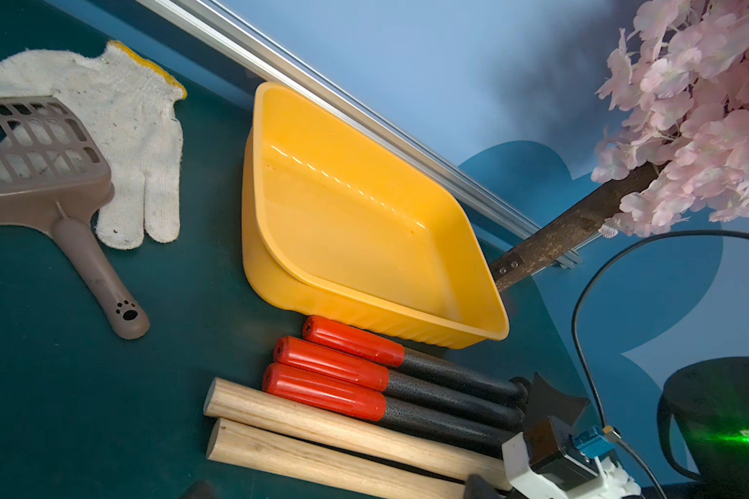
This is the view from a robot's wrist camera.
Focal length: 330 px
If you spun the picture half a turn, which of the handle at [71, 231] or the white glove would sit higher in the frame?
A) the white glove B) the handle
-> B
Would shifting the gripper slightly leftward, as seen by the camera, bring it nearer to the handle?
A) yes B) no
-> A
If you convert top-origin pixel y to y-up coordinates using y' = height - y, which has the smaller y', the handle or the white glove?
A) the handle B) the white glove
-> A
